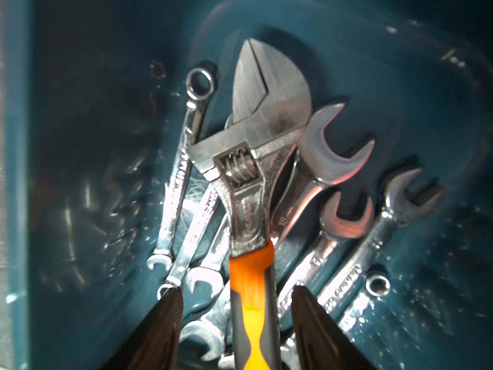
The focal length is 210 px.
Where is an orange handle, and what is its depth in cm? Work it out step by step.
Pixel: (255, 338)
Endpoints: (231, 308), (276, 305)
Apparent size = √((276 - 231)² + (308 - 305)²) = 45 px
Physical size ≈ 2.1 cm
Depth = focal length · physical size / apparent size = 210 · 2.1 / 45 = 9.8 cm
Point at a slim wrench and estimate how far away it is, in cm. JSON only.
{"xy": [197, 100], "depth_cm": 10.0}
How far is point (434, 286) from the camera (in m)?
0.09
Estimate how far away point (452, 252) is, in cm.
9.1
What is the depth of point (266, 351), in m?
0.09
